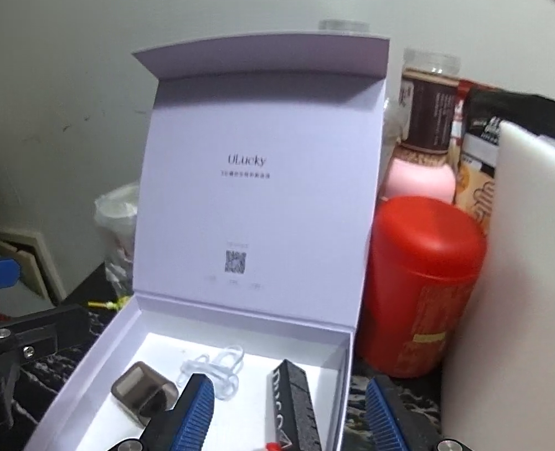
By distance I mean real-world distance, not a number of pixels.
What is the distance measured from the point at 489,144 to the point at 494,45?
16.1cm

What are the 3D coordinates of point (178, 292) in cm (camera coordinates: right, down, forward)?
(-9.6, 6.2, 31.3)

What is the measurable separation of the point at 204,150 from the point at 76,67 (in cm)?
44.3

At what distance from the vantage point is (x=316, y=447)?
0.654 ft

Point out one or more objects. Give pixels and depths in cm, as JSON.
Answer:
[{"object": "white gift box", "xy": [64, 411], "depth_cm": 21.2}, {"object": "long black bar", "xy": [297, 422], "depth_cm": 21.3}, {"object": "smoky square case", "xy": [142, 383], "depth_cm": 24.9}, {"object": "red canister", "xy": [419, 283], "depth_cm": 23.7}]

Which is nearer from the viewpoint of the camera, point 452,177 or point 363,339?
point 363,339

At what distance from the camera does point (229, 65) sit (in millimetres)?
294

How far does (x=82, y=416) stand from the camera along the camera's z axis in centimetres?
23.3

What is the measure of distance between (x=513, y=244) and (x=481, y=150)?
0.151m

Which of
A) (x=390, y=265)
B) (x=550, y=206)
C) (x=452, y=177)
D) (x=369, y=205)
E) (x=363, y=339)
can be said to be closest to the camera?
(x=550, y=206)

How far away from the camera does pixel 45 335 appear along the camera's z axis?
111 millimetres

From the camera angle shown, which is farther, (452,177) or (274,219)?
(452,177)

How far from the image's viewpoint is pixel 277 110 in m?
0.293

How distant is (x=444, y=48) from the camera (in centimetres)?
34.3

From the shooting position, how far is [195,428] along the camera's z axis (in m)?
0.091

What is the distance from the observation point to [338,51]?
249 mm

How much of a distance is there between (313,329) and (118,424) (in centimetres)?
20.1

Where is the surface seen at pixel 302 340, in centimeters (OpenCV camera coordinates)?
(2.2, 10.3, 29.4)
